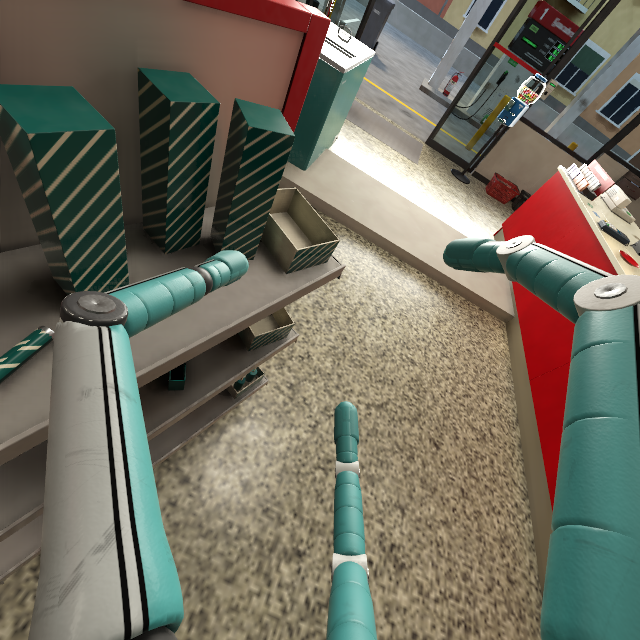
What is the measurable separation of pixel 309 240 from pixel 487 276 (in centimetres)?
274.0

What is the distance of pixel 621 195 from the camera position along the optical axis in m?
2.886

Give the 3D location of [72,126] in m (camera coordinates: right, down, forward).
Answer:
(-0.238, -0.186, 0.299)

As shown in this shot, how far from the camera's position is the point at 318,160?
9.576ft

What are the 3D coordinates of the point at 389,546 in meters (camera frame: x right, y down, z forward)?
(0.307, 1.001, 1.375)

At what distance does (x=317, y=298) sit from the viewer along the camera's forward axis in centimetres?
204.8

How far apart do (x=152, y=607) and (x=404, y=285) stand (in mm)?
2604

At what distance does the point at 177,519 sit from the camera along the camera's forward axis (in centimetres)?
113.6

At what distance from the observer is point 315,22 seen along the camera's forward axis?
55.4 centimetres

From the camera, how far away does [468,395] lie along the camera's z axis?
2.110 metres

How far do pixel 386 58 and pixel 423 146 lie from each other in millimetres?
4447

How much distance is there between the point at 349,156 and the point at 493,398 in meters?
2.856

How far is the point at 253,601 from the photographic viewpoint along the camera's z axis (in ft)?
3.590

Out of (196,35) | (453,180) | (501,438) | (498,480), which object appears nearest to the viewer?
(196,35)

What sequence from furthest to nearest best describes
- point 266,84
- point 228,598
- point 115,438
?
point 228,598 → point 266,84 → point 115,438

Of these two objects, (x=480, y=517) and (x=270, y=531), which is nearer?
(x=270, y=531)

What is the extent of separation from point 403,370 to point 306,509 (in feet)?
3.344

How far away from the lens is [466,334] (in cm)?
249.1

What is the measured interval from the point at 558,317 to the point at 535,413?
2.443ft

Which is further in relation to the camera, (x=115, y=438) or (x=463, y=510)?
(x=463, y=510)

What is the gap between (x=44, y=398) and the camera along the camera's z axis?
398mm

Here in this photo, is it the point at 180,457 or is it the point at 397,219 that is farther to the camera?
the point at 397,219

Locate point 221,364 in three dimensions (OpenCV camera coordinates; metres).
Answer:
(-0.278, 0.126, 0.879)
